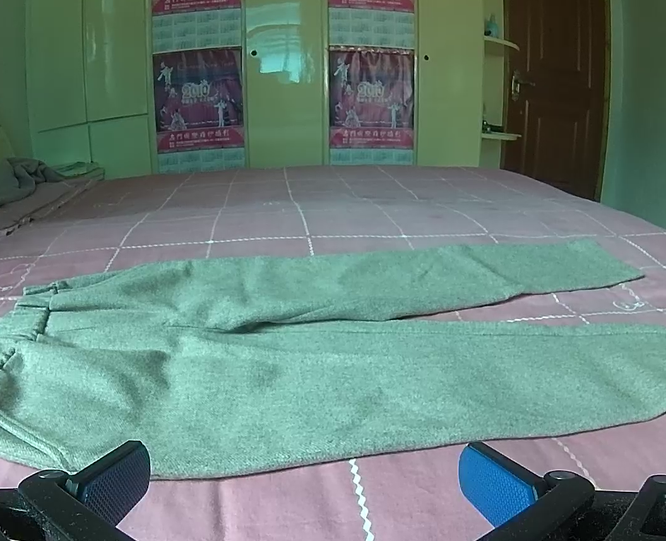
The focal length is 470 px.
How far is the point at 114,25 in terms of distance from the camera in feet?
6.003

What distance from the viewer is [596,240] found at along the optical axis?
0.731 metres

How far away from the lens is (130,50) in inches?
74.28

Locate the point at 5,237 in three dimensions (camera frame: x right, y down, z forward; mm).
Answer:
(-698, -92, 821)

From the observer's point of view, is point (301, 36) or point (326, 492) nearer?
point (326, 492)

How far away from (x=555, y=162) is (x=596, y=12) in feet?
3.920

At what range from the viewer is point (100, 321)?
395 mm

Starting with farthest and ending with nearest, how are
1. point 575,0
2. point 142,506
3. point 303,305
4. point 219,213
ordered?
point 575,0 → point 219,213 → point 303,305 → point 142,506

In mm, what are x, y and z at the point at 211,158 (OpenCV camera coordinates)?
(-568, -540, 2121)

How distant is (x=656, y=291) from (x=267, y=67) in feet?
6.314

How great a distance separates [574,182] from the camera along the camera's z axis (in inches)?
114.48

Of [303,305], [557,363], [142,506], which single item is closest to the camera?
[142,506]

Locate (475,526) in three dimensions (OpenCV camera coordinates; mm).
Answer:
(65, 112, 178)

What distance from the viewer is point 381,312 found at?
411 mm

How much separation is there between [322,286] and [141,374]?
21.9 cm

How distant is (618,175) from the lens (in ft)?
9.307

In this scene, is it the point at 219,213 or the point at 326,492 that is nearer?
the point at 326,492

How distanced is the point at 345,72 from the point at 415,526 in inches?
85.10

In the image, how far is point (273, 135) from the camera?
2124 mm

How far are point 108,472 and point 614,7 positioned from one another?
3.680 metres

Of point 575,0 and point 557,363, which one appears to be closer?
point 557,363

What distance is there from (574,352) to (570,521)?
1.018 feet

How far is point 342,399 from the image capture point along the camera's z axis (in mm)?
278
